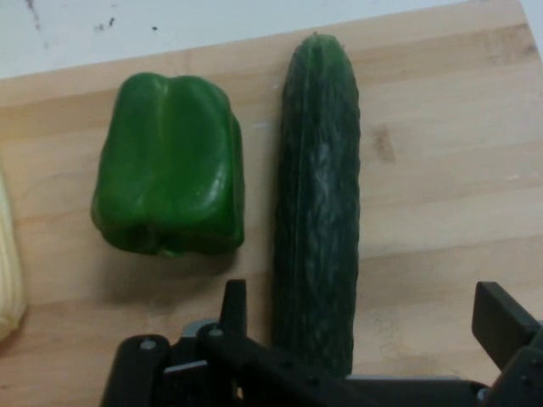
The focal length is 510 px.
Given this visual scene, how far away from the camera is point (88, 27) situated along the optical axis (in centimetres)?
31.9

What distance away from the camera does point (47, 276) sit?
0.263 metres

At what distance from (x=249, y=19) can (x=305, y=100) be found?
0.302 feet

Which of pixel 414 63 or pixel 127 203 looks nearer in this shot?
pixel 127 203

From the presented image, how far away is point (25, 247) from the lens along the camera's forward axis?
268 millimetres

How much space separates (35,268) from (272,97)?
0.501 ft

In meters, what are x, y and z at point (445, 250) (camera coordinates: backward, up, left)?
(-0.250, -0.023, -0.084)

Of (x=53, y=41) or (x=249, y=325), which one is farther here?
(x=53, y=41)

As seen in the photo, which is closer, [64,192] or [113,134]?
[113,134]

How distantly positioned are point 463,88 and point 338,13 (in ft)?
0.282

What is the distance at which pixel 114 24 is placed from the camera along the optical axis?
1.041 feet

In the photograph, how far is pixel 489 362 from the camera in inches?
9.22

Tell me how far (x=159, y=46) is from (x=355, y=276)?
183mm

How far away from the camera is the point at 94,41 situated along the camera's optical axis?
1.034 ft

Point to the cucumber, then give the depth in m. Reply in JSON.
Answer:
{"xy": [318, 203], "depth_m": 0.230}

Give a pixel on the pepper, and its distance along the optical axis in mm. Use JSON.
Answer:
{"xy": [169, 165], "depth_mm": 210}

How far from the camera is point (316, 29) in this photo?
29.4cm

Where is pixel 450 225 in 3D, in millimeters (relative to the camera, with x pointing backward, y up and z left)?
(-253, -11, -87)

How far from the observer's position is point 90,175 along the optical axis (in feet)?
0.909
